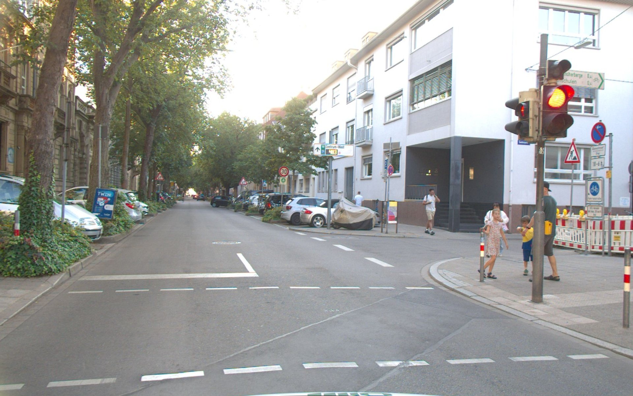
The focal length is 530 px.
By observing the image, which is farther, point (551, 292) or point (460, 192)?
point (460, 192)

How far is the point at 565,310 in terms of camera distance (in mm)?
7597

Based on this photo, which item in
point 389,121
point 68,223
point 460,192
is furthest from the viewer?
point 389,121

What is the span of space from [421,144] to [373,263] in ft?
54.8

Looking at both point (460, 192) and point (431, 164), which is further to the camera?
point (431, 164)

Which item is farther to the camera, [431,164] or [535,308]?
[431,164]

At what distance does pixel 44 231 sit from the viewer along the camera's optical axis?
998 centimetres

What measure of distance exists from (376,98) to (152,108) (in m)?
14.5

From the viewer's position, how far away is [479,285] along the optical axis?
9.40 metres

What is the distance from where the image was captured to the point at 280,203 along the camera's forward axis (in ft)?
112

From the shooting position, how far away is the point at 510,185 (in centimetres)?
2405

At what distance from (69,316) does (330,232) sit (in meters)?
15.7

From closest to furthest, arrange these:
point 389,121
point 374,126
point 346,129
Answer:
point 389,121 < point 374,126 < point 346,129

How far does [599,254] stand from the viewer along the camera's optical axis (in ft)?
49.7

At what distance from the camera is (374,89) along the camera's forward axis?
33.9 m

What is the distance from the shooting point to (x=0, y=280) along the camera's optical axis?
8.43 metres

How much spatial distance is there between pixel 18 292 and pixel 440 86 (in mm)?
21372

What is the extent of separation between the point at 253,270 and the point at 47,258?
11.9 feet

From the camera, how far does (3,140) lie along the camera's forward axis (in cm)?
2572

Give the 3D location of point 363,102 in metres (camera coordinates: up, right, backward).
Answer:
(5.93, 2.83, -36.03)

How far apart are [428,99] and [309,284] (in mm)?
19762

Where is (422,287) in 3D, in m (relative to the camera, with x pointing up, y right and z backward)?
(-1.54, 1.75, -9.25)

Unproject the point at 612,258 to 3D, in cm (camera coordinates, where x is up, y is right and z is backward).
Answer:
(-155, 745, -1363)
